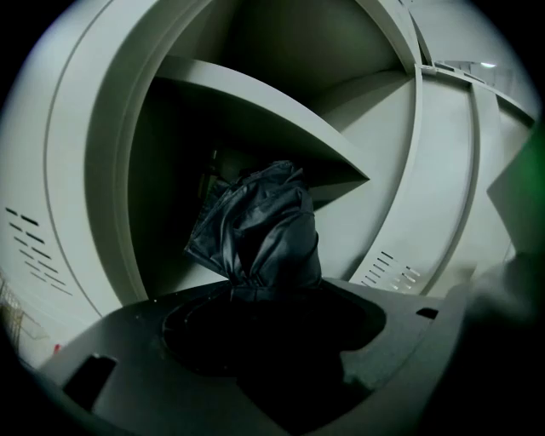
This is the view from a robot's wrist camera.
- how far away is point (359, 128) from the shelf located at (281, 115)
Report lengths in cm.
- 20.6 cm
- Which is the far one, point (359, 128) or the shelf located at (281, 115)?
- point (359, 128)
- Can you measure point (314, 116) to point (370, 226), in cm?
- 16.6 cm
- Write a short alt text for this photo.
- A fisheye view of a crumpled black bag-like bundle in front of a pale cabinet with open compartments and vent slots.
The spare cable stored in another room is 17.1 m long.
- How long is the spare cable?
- The spare cable is 17.1 m long.
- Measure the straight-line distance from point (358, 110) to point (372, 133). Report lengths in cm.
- 7.2 cm
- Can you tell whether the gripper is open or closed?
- No, I can't tell, because no open or closed jaws can be clearly made out in the photo.
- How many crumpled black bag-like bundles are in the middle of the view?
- One
